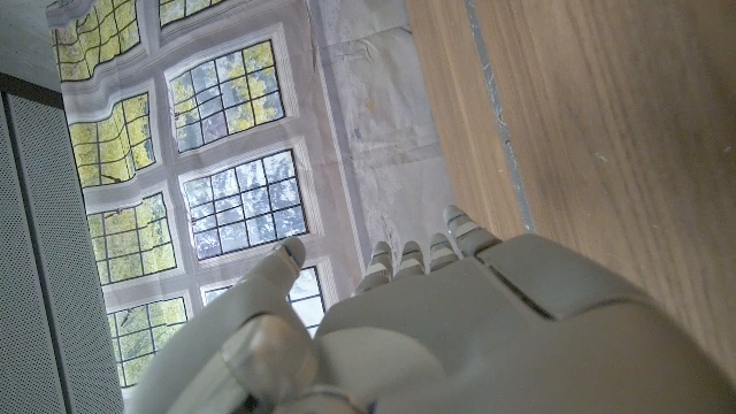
Of the spot at 481,39 and the spot at 454,89, the one with the larger depth is the spot at 454,89.
The camera sees the spot at 132,133 at a depth of 24.9 in.
Of the spot at 361,121 and the spot at 119,154, the camera is farther from the spot at 119,154.
The distance between the lens and the spot at 360,74 is 21.5 in.
Straight-line distance, the spot at 360,74 to the spot at 454,89: 9.8 in.
The spot at 119,154 lies at a distance from the spot at 481,39 of about 34.4 in.
Along the camera's viewing axis, the spot at 452,168 is 19.0 in out.
